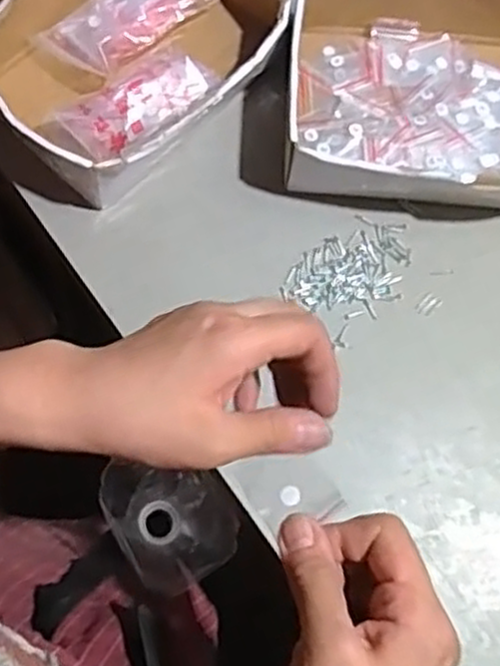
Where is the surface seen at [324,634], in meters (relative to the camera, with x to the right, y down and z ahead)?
(0.030, 0.123, 0.325)

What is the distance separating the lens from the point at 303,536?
0.363m

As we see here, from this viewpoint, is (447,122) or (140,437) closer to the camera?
(140,437)

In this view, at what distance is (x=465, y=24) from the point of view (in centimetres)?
61.8

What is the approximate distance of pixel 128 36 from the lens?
1.925 feet

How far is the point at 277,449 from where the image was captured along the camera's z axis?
1.218ft

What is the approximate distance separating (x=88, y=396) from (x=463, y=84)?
0.427 meters

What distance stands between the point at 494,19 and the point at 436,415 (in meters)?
0.330

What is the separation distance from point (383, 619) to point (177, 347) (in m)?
0.148

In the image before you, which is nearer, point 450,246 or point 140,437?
point 140,437

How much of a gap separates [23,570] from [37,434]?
7.70 inches

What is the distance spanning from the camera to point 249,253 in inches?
22.03

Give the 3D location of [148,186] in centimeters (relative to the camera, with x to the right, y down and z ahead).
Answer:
(-7.9, -11.4, 56.7)

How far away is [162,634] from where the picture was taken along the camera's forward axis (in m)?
0.495

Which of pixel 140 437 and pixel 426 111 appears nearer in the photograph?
pixel 140 437

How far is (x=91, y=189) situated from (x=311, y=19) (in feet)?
0.786

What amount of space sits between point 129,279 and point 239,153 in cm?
13.3

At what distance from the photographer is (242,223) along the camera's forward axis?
564 mm

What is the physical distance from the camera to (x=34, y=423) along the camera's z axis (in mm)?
344

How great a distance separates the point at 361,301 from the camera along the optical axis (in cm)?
55.6

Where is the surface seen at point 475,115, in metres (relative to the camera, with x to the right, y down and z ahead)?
(0.178, -0.175, 0.599)
